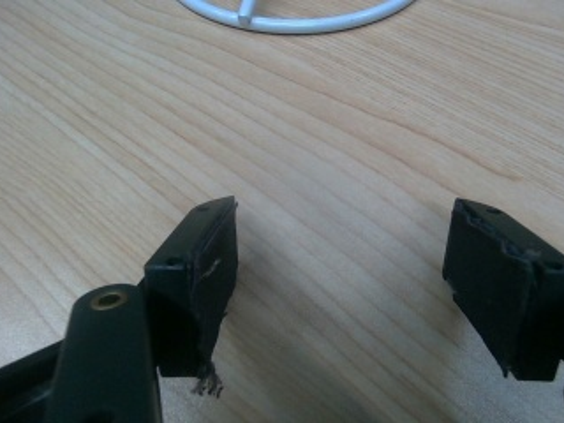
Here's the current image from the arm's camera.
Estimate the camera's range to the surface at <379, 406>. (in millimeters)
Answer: 92 millimeters
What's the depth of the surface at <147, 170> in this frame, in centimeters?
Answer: 13.0 centimeters
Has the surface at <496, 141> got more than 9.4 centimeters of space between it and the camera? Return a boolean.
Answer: true
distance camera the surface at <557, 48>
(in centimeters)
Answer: 15.1 centimeters
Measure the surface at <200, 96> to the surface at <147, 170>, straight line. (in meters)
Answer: 0.036 meters
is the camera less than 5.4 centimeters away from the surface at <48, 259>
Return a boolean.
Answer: false
